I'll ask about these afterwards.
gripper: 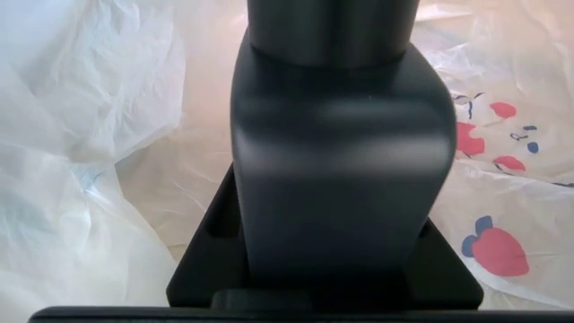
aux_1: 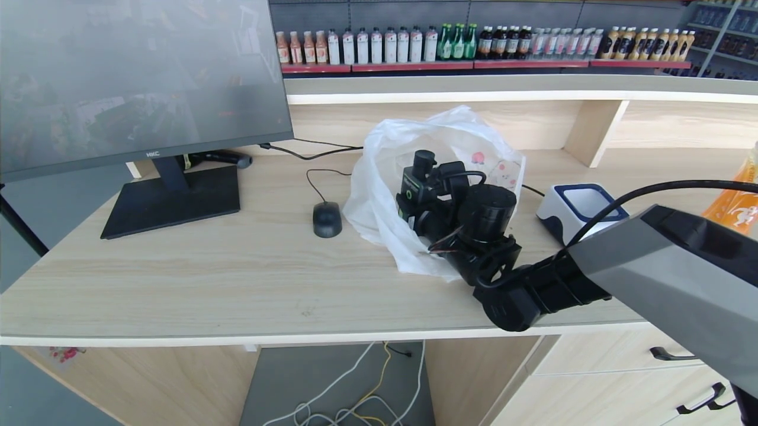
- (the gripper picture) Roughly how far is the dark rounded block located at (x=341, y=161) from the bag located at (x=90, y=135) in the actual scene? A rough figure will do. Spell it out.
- Ten centimetres
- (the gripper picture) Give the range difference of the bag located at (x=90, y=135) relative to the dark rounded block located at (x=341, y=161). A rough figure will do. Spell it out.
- Six centimetres
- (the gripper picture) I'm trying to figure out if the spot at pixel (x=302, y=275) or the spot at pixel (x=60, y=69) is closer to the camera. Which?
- The spot at pixel (x=302, y=275)
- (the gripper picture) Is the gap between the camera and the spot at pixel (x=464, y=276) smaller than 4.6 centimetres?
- No
